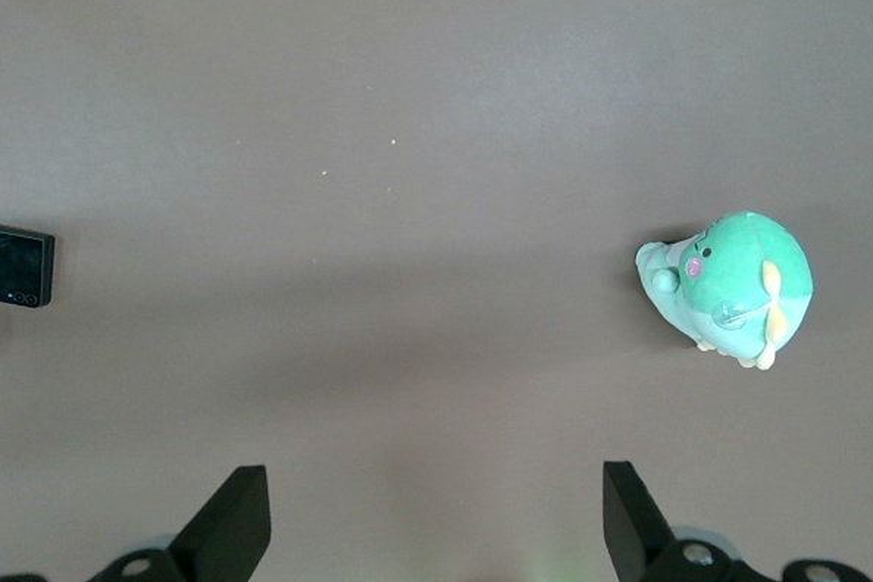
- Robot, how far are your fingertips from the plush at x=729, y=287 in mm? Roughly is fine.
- The fingertips are 371 millimeters from the plush at x=729, y=287.
